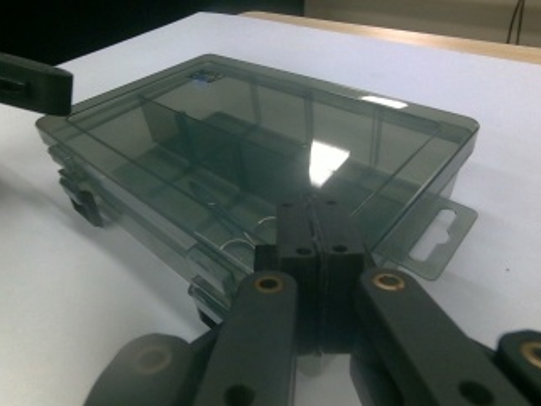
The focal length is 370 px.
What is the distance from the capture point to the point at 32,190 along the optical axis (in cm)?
24.6

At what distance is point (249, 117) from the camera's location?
0.279 metres

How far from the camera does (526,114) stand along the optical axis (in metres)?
0.252

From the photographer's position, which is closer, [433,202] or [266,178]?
[433,202]

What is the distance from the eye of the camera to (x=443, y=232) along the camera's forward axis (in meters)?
0.180

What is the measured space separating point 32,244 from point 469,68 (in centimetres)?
35.3

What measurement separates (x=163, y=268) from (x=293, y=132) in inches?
5.04

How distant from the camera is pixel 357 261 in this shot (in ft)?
0.253

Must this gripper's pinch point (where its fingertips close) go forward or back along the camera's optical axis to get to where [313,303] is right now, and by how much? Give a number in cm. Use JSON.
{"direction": "back", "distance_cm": 3.1}

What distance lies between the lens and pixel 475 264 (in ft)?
0.538

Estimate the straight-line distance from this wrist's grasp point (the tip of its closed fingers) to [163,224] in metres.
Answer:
0.066

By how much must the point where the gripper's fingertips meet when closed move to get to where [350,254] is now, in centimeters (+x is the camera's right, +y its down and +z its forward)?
(0.7, 0.4, -3.5)

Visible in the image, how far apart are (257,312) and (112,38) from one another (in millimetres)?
890

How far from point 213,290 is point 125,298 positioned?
2.91 inches

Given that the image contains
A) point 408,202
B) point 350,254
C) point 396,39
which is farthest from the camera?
point 396,39

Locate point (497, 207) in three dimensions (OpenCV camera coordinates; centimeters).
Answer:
(11.9, 0.2, 18.9)

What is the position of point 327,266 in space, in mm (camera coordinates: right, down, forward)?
(12, 13, 78)

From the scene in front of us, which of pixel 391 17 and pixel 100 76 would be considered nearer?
pixel 100 76

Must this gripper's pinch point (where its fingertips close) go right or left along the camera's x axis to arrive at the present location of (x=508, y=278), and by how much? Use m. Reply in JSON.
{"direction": "right", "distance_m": 0.093}

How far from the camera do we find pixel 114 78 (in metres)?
0.386

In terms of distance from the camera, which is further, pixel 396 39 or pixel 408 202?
pixel 396 39

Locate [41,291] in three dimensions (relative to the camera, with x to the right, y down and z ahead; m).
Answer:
(-0.112, 0.043, 0.180)

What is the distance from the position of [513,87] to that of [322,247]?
28.7 cm

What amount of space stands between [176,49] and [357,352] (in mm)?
435

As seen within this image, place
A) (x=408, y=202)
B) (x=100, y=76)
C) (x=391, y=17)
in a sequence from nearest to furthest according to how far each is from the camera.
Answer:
(x=408, y=202)
(x=100, y=76)
(x=391, y=17)

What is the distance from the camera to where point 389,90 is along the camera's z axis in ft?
0.982

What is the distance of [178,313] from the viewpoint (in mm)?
161
